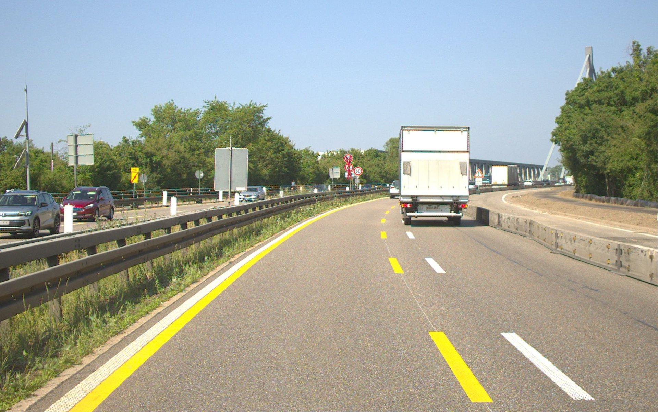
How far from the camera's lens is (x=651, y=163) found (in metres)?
71.5

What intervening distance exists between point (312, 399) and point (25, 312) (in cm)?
293

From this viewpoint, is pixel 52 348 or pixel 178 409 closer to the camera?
pixel 178 409

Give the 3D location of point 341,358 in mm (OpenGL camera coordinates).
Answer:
(126, -1344, -10161)

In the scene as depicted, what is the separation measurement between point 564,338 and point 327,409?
4487 mm

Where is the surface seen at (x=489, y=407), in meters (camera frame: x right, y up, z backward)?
(1.12, -1.40, -8.04)

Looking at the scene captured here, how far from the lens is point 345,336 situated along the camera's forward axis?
11.5m

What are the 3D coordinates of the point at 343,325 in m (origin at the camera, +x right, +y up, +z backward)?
(0.17, -1.30, -12.42)

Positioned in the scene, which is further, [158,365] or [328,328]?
[328,328]

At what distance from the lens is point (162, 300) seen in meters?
14.4

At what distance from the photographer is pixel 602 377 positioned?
9176 millimetres

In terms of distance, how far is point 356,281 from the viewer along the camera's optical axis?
17.9 meters

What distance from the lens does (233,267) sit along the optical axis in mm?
20305

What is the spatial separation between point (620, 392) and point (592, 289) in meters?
8.32

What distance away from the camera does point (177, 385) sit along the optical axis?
880cm

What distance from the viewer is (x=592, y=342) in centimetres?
1124

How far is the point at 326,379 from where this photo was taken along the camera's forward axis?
900 cm

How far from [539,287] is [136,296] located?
19.3ft

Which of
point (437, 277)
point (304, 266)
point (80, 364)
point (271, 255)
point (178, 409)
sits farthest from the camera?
point (271, 255)

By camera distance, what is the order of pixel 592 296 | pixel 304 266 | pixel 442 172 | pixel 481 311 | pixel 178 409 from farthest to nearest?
pixel 442 172, pixel 304 266, pixel 592 296, pixel 481 311, pixel 178 409

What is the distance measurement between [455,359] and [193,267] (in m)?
9.05

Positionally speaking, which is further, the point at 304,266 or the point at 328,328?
the point at 304,266

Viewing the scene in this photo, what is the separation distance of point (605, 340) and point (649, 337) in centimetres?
60
